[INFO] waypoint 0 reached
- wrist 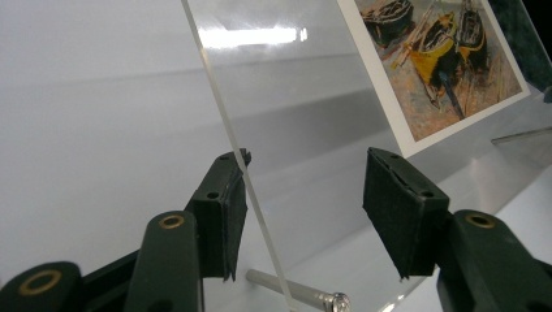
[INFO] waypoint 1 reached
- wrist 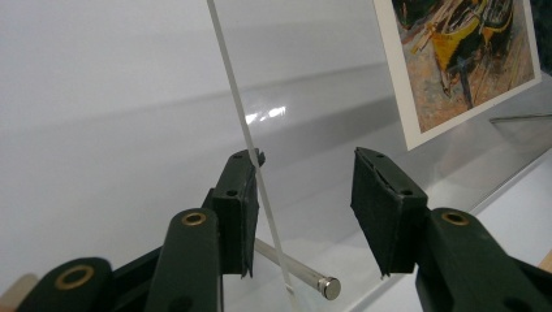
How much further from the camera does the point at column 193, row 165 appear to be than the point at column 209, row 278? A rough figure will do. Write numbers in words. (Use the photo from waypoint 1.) thirteen centimetres
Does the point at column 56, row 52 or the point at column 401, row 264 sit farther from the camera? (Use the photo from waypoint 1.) the point at column 56, row 52
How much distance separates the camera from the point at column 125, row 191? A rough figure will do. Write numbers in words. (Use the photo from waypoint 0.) sixteen centimetres
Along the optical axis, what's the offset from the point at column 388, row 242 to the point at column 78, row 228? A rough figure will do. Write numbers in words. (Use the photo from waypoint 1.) seven centimetres
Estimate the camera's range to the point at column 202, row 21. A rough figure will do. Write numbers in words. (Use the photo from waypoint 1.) twenty-eight centimetres
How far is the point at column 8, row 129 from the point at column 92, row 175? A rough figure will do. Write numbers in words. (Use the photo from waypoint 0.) five centimetres
